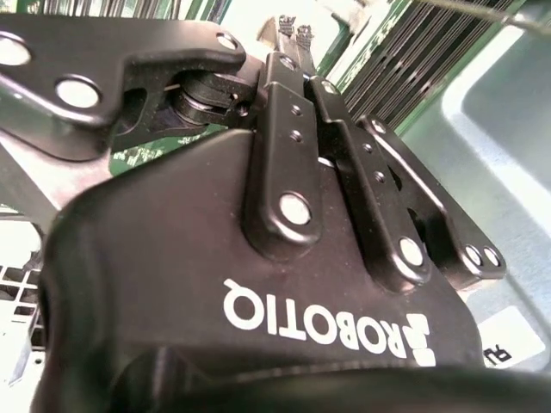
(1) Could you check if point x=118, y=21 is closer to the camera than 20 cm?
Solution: Yes.
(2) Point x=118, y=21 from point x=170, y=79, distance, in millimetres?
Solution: 23
